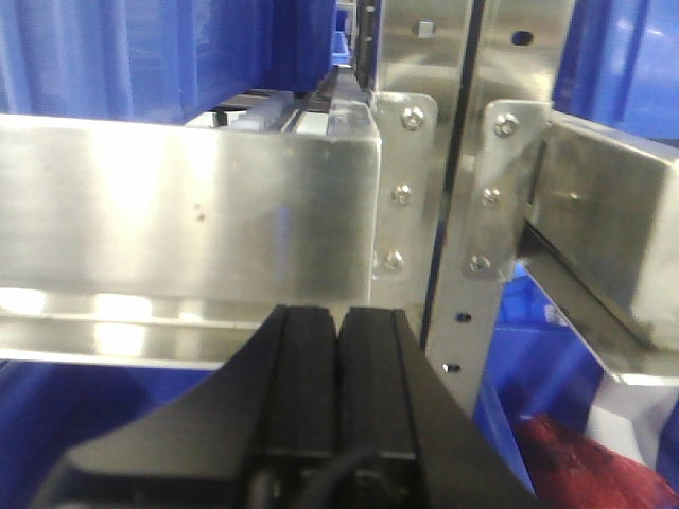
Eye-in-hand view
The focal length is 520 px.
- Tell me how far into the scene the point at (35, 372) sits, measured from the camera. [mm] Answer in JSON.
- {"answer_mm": 777}
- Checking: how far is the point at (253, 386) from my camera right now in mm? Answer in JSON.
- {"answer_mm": 84}
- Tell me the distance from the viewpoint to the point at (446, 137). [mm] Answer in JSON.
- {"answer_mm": 322}
